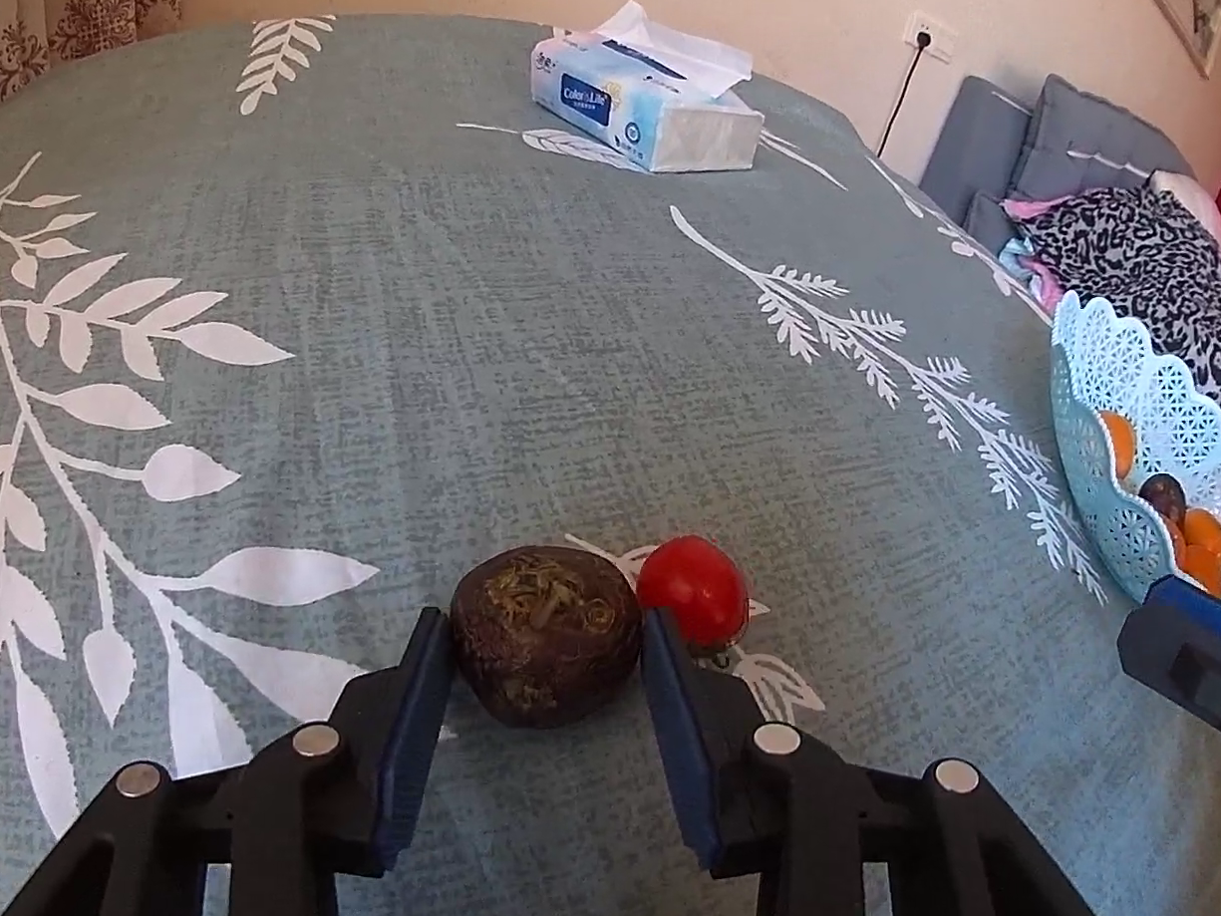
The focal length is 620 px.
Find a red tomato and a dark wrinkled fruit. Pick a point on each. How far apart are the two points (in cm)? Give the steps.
Red tomato: pixel (688, 575), depth ≈ 12.7 cm
Dark wrinkled fruit: pixel (543, 620), depth ≈ 10.9 cm
Gap in the image plane ≈ 3.1 cm
Depth gap = 12.7 - 10.9 = 1.8 cm
Distance = sqrt(gap in the image plane^2 + depth gap^2) = sqrt(3.1^2 + 1.8^2) = 3.6 cm
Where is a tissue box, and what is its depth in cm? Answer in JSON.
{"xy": [610, 90], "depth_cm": 29.0}
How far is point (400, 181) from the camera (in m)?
0.247
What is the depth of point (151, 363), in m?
0.161
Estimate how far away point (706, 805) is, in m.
0.070
